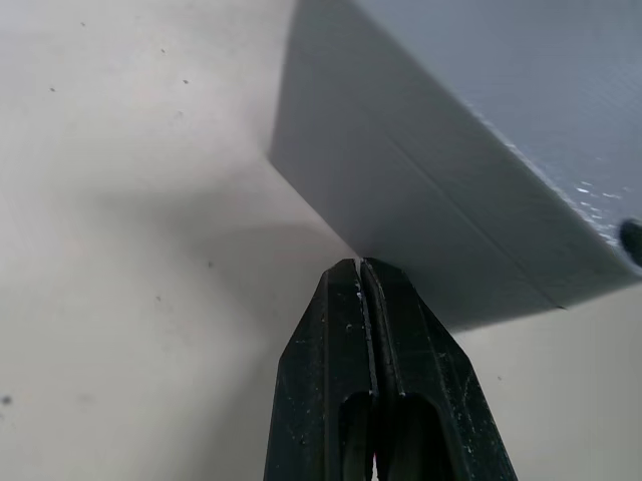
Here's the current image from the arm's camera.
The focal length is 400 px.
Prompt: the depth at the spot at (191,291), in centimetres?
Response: about 9.4 centimetres

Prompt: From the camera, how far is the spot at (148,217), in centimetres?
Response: about 9.8 centimetres

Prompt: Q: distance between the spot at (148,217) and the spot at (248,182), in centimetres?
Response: about 2.7 centimetres

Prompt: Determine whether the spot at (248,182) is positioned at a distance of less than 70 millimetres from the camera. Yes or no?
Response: no

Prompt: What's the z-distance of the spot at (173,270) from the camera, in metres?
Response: about 0.095 metres

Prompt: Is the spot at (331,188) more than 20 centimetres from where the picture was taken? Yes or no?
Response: no

